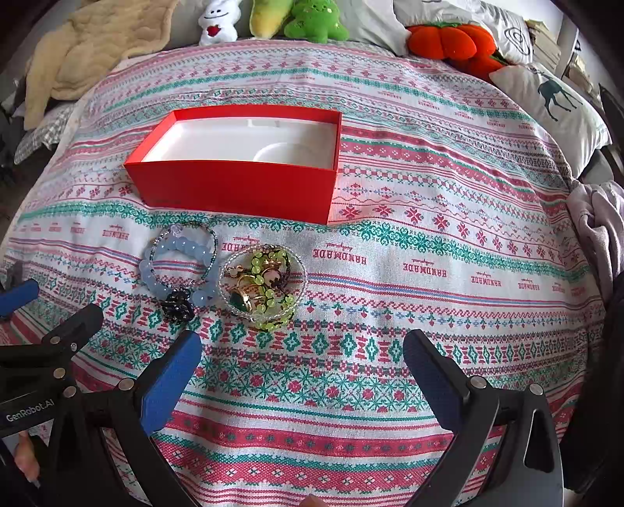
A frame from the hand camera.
For this image, is the open red box located at 238,187 less than 300 millimeters away from the camera?
1) No 2) Yes
2)
Measure how far the open red box located at 238,187 and the patterned cloth located at 429,233 are from each other.
1) 50 millimeters 2) 162 millimeters 3) 90 millimeters
2)
does the patterned cloth located at 429,233 sit closer to the lens than the point at 463,400 does
1) Yes 2) No
2)
For this photo, is the point at 462,209 or the point at 421,341 closer to the camera?
1) the point at 421,341 2) the point at 462,209
1)
does the point at 431,130 sit closer to the lens than the point at 372,304 does
1) No 2) Yes
1)
